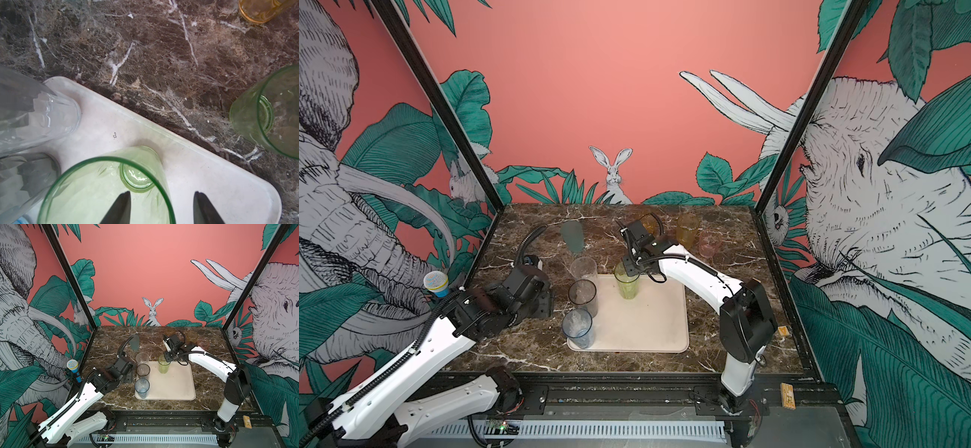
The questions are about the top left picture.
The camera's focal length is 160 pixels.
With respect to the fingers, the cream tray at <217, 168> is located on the right.
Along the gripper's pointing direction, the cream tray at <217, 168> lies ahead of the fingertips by 0.11 metres.
